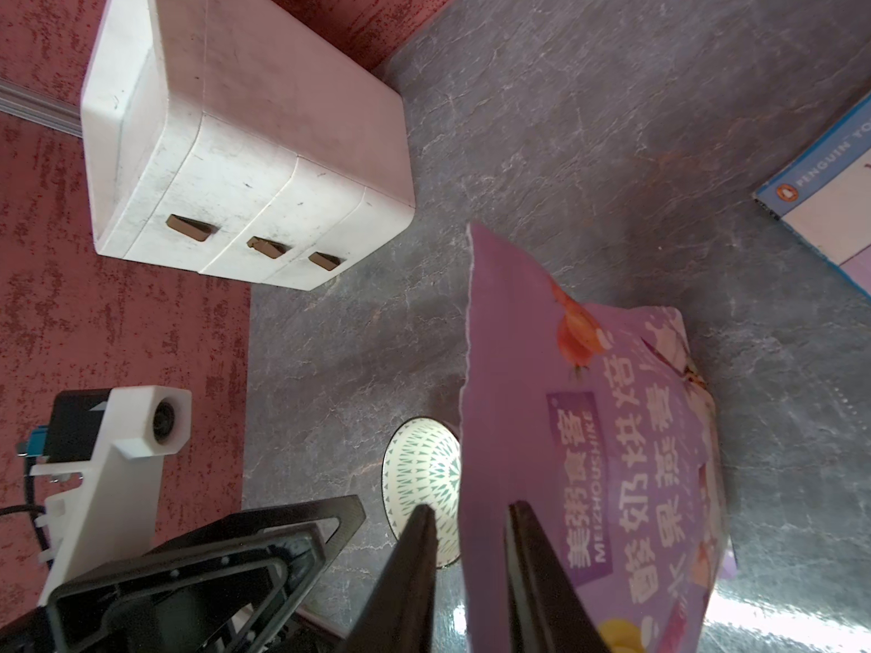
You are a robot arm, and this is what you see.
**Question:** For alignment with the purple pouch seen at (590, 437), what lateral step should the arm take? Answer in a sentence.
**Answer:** Taken left-right from the claw, the purple pouch seen at (590, 437) is located 4.5 centimetres to the right.

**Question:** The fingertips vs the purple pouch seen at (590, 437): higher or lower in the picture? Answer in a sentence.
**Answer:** The fingertips are lower in the picture.

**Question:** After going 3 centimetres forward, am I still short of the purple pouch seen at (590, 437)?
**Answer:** Yes

